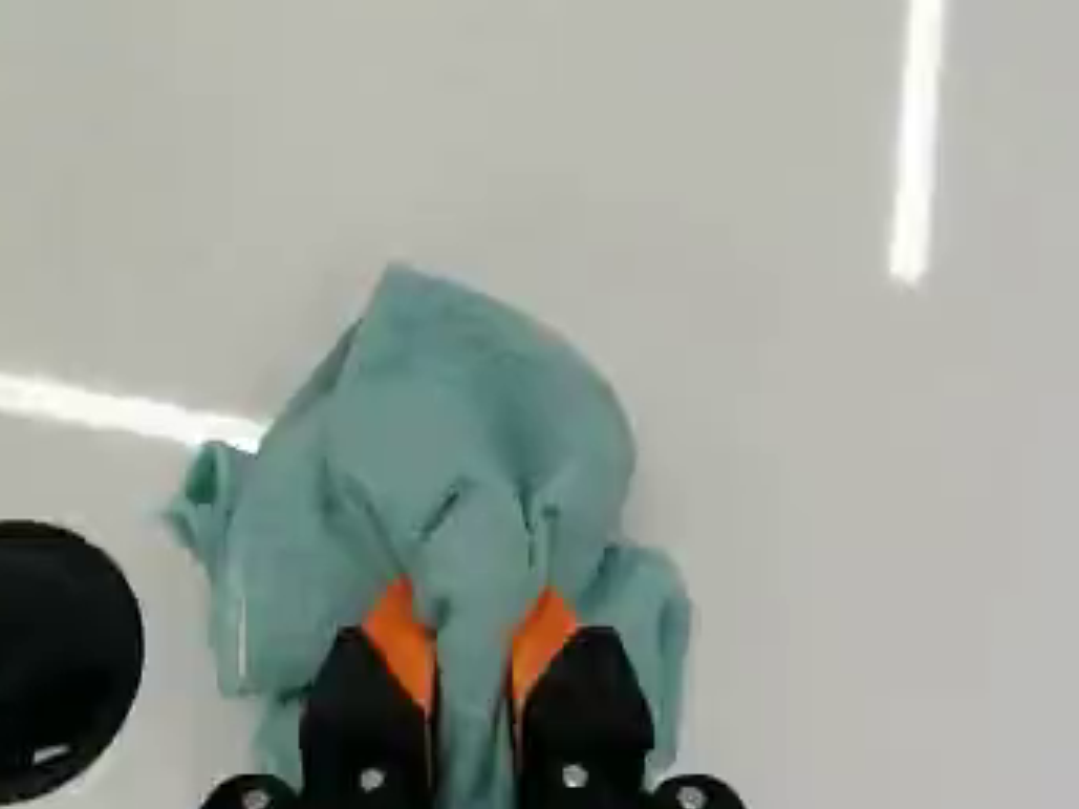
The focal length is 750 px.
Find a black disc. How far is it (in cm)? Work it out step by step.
Position in the image: (4, 665)
Endpoints: (3, 520), (3, 804)
Apparent size = 804 - 520 = 284 px
Actual size ≈ 9.1 cm
Distance = focal length × actual size / apparent size = 750 × 9.1 / 284 = 24.0 cm
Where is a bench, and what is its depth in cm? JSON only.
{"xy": [690, 70], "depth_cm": 28.8}
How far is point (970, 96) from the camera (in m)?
0.288
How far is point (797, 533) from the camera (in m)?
0.256
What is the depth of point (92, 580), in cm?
24.9
